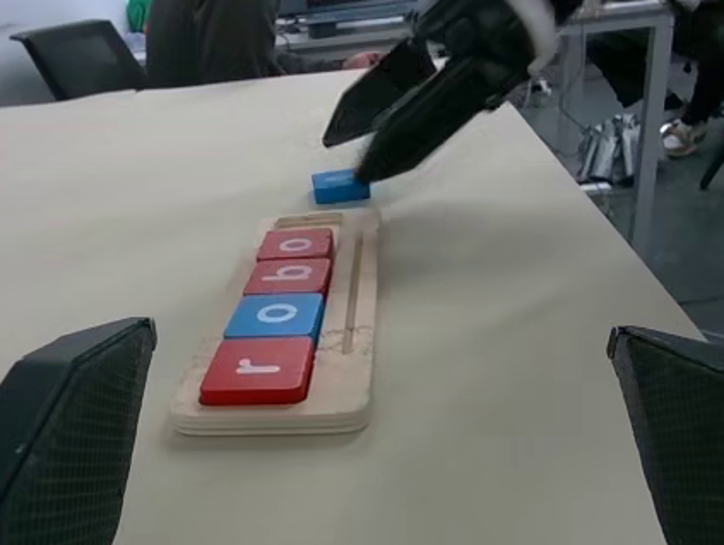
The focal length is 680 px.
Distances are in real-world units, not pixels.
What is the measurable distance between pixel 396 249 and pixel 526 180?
11.3 cm

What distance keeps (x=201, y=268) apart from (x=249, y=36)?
2.407 ft

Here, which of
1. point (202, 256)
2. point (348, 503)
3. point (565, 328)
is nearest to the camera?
point (348, 503)

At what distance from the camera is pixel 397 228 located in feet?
1.13

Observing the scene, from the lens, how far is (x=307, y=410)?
0.20m

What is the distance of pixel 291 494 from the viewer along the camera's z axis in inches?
7.19

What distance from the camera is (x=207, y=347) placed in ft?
0.77

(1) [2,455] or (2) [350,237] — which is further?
(2) [350,237]

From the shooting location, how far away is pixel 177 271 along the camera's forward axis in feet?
1.07

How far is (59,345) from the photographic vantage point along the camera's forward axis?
8.2 centimetres

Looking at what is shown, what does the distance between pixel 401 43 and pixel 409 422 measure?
0.21 metres

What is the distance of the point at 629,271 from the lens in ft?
0.91

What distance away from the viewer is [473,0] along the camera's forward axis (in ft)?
0.94

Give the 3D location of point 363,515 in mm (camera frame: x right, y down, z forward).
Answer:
(1, 63, 172)

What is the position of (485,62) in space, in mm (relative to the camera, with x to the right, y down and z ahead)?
(52, -89, 291)

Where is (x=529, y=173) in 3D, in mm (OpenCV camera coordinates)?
(99, -58, 403)

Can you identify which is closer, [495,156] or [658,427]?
[658,427]

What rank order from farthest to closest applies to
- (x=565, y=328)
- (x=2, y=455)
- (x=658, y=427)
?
(x=565, y=328), (x=658, y=427), (x=2, y=455)

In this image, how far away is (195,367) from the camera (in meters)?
0.22

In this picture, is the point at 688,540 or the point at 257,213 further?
the point at 257,213

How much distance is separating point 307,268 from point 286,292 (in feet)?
0.07

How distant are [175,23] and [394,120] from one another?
84.3 centimetres

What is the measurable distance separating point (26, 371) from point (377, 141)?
0.26 metres
